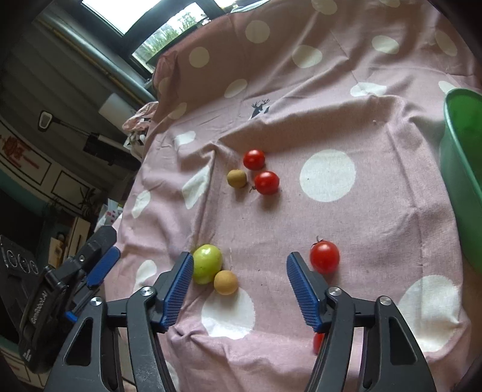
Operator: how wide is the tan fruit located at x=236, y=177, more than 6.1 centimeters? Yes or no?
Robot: No.
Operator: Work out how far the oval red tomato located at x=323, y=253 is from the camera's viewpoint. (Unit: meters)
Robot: Roughly 0.140 meters from the viewpoint.
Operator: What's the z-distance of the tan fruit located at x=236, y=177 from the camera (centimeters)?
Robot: It's 24.0 centimeters away.
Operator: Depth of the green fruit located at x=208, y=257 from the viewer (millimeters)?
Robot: 194 millimeters or so.
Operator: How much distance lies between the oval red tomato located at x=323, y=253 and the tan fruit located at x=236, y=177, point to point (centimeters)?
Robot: Roughly 14.6 centimeters in a straight line.
